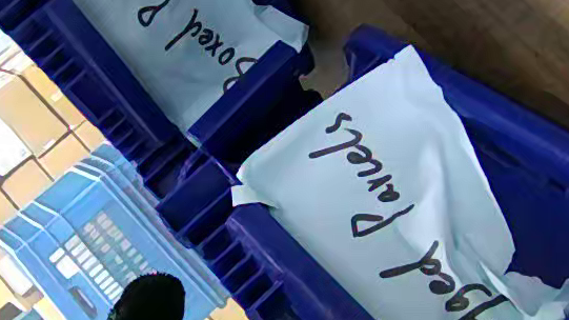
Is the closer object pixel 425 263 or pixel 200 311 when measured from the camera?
pixel 425 263

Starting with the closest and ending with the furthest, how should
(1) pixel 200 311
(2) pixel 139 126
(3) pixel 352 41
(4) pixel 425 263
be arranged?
(4) pixel 425 263, (3) pixel 352 41, (2) pixel 139 126, (1) pixel 200 311

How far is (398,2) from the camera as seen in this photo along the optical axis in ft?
0.899

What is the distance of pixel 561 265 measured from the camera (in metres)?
0.214

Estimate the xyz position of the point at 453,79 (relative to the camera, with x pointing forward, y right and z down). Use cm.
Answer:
(25.0, 6.9, -3.2)

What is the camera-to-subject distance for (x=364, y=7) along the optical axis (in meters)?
0.302

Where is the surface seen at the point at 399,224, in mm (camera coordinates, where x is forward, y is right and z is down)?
(241, 46, 27)

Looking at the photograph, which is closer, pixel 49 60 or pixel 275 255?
pixel 275 255

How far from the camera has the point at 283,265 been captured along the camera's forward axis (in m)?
0.230

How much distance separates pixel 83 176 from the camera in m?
0.521

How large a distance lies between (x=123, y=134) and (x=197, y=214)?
8.8cm

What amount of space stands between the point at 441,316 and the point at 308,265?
0.053 meters

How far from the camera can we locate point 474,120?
24.2 cm

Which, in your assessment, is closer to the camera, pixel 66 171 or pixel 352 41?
pixel 352 41

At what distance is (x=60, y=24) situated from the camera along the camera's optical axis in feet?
0.917

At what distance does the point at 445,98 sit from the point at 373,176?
0.043 meters

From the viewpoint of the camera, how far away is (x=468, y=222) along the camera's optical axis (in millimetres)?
231

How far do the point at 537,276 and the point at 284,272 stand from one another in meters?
0.092

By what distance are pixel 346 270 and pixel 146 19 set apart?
7.08 inches

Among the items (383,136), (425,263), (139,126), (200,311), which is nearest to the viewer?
(425,263)

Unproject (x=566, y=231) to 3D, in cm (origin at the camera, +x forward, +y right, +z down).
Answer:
(21.8, 10.1, 2.6)

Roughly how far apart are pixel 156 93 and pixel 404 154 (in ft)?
0.505

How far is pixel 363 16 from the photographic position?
31.0 cm
